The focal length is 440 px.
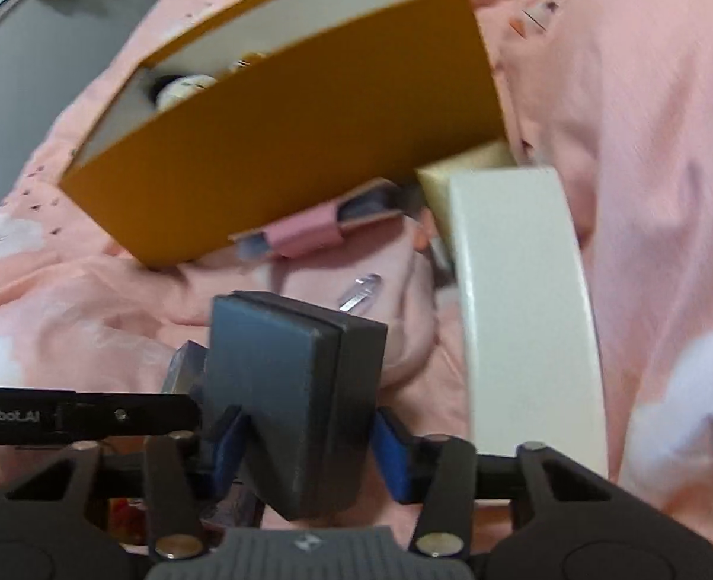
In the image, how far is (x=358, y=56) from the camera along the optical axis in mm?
210

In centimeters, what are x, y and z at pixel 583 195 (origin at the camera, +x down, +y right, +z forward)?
(-4.8, 11.5, 20.0)

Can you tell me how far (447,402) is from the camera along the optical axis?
192 mm

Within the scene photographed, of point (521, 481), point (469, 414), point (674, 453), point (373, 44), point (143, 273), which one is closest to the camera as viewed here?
point (521, 481)

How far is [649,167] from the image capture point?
14.4 centimetres

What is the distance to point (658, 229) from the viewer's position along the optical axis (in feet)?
0.47

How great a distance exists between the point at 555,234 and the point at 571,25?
0.442 ft

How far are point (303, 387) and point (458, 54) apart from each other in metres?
0.19

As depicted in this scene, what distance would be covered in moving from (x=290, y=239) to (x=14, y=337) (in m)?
0.21

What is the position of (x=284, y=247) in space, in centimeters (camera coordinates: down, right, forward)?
(-2.5, -4.0, 25.0)

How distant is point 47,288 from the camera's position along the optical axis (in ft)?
1.01

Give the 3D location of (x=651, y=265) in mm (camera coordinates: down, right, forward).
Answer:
(-11, 117, 148)

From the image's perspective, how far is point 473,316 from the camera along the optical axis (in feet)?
0.62

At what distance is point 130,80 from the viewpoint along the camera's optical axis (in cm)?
36.8

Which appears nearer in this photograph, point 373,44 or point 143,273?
point 373,44

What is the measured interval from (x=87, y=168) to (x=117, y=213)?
43mm

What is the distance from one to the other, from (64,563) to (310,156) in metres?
0.25

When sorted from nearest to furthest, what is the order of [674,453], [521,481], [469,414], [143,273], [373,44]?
[521,481], [674,453], [469,414], [373,44], [143,273]

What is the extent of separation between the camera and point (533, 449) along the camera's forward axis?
0.288 feet

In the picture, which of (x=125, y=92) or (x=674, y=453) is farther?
(x=125, y=92)

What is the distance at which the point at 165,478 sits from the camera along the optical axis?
0.237 feet

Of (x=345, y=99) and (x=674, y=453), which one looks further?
(x=345, y=99)

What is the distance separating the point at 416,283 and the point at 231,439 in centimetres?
14.2
